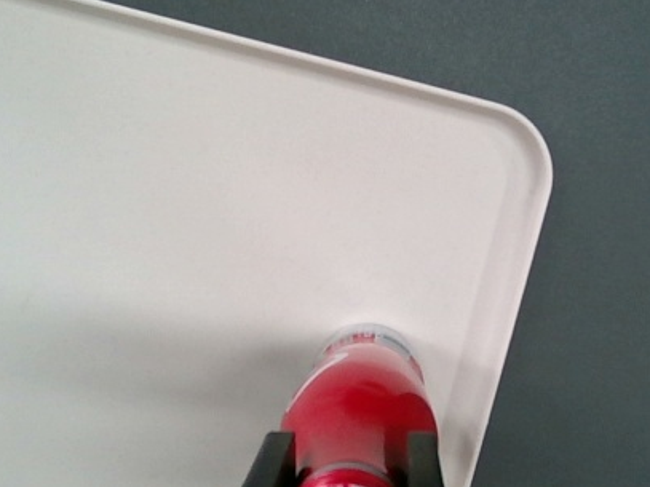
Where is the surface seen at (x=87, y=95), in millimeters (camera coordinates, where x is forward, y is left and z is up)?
(289, 107, 67)

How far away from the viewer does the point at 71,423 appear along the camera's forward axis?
304mm

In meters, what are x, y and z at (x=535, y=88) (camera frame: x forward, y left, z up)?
(0.285, -0.100, 0.074)

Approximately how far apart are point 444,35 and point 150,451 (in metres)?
0.24

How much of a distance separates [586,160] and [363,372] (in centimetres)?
17.1

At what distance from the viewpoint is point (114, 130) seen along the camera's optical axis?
0.29 meters

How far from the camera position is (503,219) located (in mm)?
290

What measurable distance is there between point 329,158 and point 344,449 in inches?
6.73

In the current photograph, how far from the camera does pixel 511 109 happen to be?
0.29 meters

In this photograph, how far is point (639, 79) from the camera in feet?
0.93

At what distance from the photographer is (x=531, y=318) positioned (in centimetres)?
29.6

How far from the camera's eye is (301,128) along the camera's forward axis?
289 millimetres

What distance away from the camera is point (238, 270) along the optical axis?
29.5 cm

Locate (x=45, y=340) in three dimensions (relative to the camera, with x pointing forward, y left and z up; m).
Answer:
(0.300, 0.131, -0.046)

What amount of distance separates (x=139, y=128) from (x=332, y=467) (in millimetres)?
206

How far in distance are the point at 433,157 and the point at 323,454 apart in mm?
179

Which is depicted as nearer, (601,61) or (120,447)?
(601,61)

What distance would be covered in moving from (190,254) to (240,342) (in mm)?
48

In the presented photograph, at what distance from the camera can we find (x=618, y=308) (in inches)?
11.61
